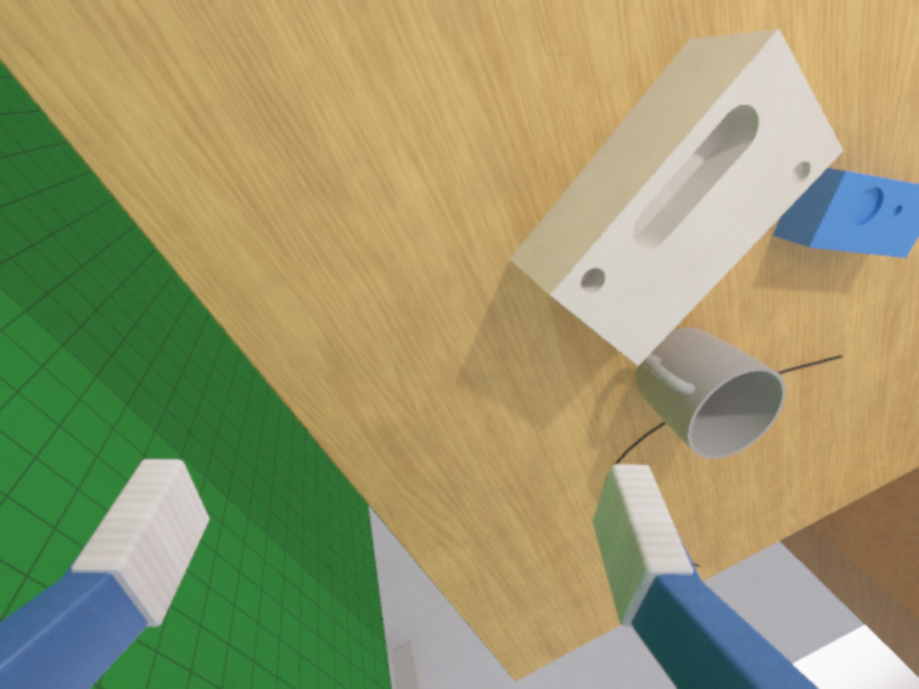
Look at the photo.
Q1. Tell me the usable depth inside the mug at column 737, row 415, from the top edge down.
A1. ~8.0 centimeters.

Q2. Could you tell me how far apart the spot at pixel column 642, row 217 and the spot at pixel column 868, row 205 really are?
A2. ~22.7 centimeters.

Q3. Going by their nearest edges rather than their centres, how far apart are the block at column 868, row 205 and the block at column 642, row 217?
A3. ~6.1 centimeters.

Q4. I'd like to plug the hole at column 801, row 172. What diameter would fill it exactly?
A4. ~1.4 centimeters.

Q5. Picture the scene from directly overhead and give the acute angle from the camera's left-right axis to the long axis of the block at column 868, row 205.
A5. ~9 deg.

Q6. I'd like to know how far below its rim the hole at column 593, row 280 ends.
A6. ~1.9 centimeters.

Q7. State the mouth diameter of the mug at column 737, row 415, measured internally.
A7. ~8.7 centimeters.

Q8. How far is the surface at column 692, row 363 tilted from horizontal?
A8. ~88 deg.

